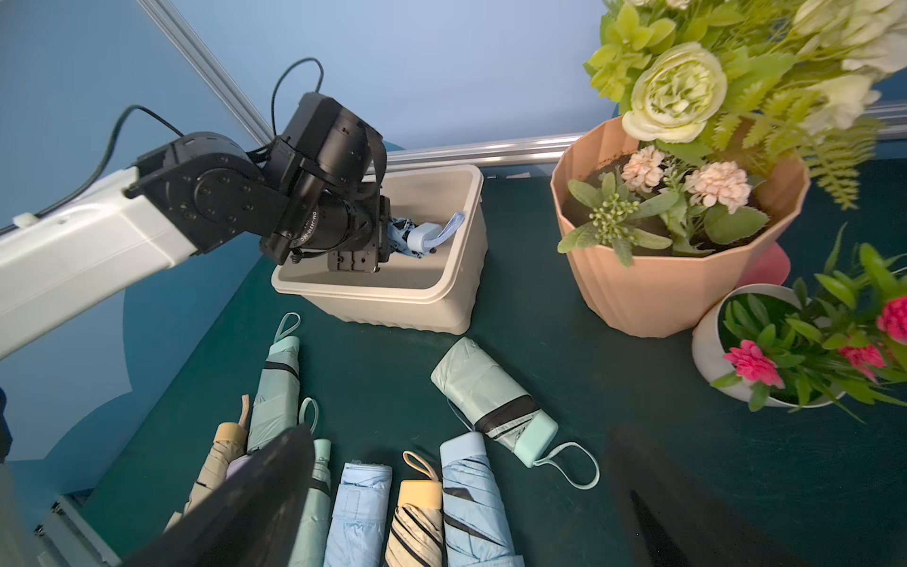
Keeping the gripper fixed, which way in the image must the small white pot at 709,351 be moved to line up with it: left or right? -> left
In the frame, are the jaws right or left of the folded blue umbrella at 423,236? -> right
If the gripper's fingertips can travel only 100 mm, is the ribbed peach flower pot at 663,290 out of reach? -> yes
To back off from the mint umbrella at 491,400, should the gripper slide right or left? -> left
Tell me if the small white pot at 709,351 is up or down from the folded blue umbrella at 423,236 in this photo. -> down
The cream-beige storage box at 393,300 left or right of gripper? -> left
Does pushing the gripper 400 mm ahead make its fingertips overshoot the cream-beige storage box at 393,300? -> yes
